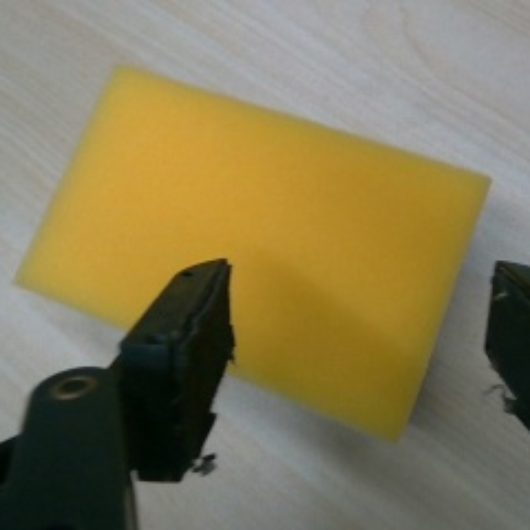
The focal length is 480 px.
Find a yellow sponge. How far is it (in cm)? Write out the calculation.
Position in the image: (259, 259)
Opposite edges: (71, 162), (443, 311)
Size in the image = sqrt((443 - 71)^2 + (311 - 162)^2) = 401 px
Real size: about 11.2 cm
Depth = focal length * real size / size in the image = 480 * 11.2 / 401 = 13.4 cm
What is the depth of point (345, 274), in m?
0.123
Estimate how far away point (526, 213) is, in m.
0.148
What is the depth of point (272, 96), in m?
0.167
